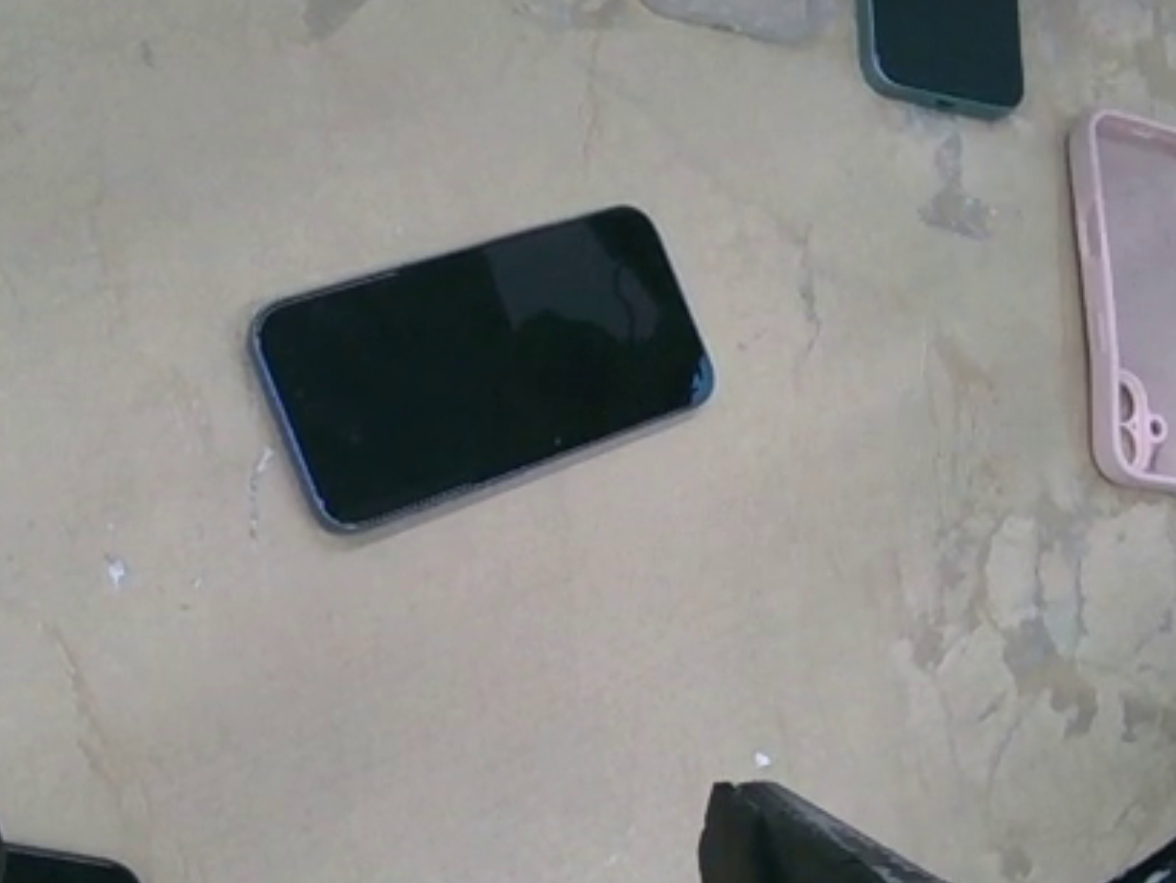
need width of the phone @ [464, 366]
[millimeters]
71
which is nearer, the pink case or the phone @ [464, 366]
phone
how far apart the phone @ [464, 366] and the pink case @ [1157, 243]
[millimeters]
315
